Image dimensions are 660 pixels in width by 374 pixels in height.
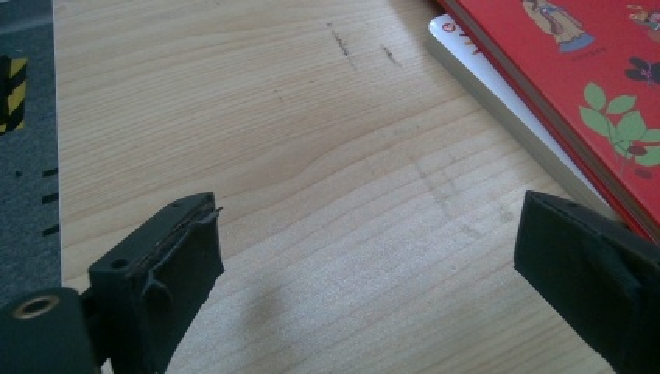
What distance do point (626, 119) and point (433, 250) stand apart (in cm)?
8.9

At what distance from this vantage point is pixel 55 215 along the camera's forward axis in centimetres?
82.8

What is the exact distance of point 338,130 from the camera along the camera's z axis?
0.520ft

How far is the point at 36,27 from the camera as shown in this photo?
3.873 ft

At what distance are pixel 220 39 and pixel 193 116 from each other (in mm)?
56

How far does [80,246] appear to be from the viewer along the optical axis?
0.450ft

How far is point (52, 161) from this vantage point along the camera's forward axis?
0.905m

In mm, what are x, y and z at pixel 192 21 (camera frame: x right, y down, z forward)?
(-84, -100, 203)

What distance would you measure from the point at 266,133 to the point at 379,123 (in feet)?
0.174

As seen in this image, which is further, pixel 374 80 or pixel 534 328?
pixel 374 80

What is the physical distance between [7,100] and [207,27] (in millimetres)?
1231

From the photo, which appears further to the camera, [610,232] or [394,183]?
[394,183]

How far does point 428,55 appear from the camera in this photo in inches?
7.06

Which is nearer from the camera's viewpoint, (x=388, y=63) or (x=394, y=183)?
(x=394, y=183)

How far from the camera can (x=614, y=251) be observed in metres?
0.064

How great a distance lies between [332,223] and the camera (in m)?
0.136

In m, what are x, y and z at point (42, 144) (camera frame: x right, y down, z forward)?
(-0.802, -0.120, 0.933)
